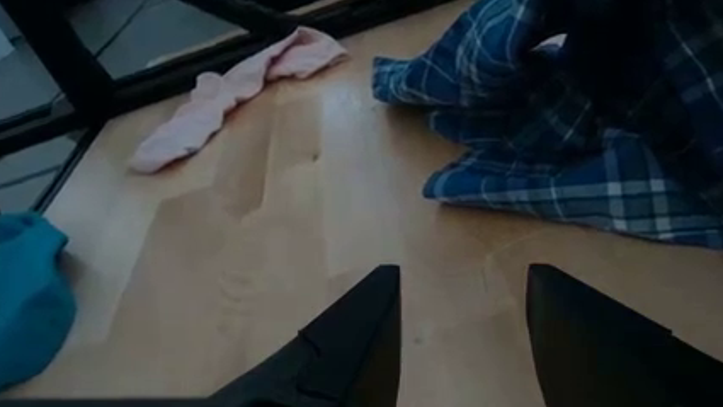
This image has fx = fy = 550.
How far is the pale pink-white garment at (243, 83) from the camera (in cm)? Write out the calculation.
Actual size ~ 21.1 cm
Edge pixels: (134, 153), (323, 34)
Size in pixels = sqrt((323 - 134)**2 + (153 - 34)**2) = 223 px
Distance = focal length * actual size / size in pixels = 550 * 21.1 / 223 = 52.0 cm
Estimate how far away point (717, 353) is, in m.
0.20
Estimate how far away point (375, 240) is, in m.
0.31
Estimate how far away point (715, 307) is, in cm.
21.5
